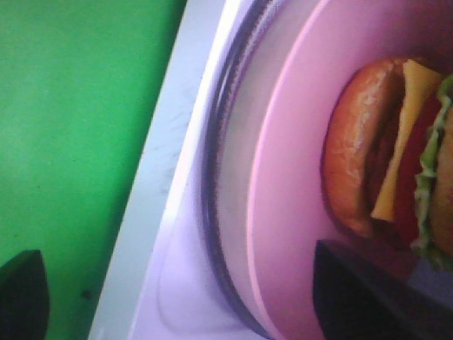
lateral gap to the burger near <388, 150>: 4.2 in to the right.
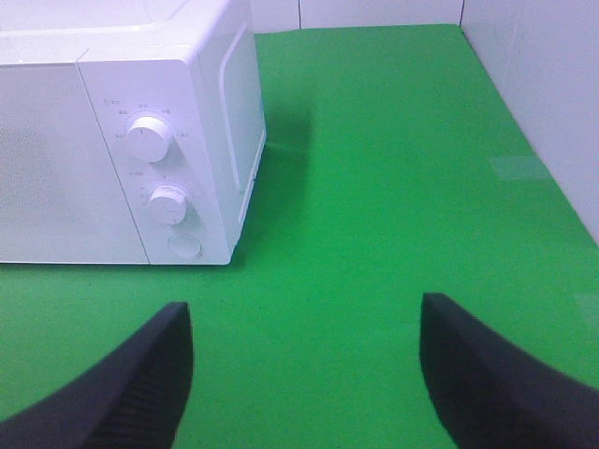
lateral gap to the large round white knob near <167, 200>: 4.7 in to the left.
